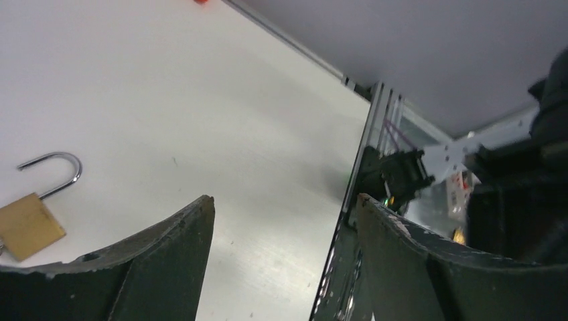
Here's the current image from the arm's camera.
From where the picture was taken, the padlock is about 346 mm away.
Measured left/right from the fingertips, the padlock sits 309 mm left.
